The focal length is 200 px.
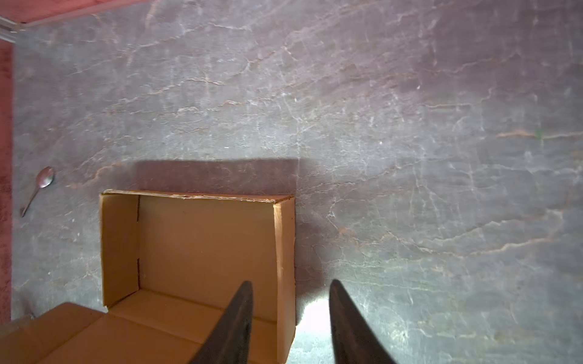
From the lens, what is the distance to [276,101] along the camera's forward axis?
0.261 m

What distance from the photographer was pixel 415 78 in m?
0.211

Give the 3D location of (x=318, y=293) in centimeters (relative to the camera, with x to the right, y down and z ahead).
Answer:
(3.8, 13.3, 24.9)

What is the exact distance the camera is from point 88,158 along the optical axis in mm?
387

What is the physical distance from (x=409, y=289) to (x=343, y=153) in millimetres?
154

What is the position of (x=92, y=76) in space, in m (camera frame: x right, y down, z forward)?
(-0.362, -0.173, 0.378)

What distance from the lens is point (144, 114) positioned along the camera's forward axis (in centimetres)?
33.7

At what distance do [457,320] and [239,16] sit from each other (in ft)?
1.368

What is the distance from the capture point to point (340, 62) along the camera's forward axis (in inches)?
9.24

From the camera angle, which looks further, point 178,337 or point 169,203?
point 169,203

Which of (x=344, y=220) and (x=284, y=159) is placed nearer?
(x=344, y=220)

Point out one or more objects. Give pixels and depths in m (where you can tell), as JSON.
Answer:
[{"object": "metal spoon", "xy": [40, 183]}, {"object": "box", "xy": [202, 245], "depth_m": 0.302}]

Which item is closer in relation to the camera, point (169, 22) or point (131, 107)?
point (169, 22)

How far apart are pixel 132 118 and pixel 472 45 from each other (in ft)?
1.523

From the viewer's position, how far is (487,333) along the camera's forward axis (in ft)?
0.647

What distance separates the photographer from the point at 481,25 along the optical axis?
7.58 inches

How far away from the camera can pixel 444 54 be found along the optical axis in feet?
0.665

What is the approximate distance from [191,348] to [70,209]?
385 mm
